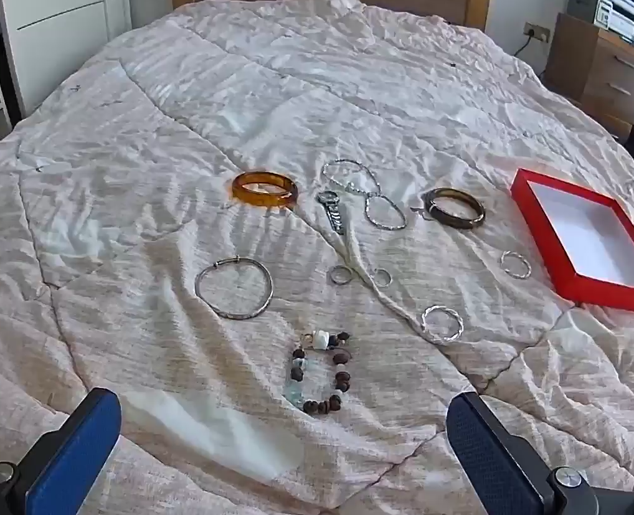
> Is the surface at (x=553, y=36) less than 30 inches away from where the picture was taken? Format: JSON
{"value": false}
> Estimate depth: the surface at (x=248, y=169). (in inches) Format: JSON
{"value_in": 18.7}
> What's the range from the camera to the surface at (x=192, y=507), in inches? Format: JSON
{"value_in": 6.6}
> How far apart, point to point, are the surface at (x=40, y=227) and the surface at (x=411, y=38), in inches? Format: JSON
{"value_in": 49.9}
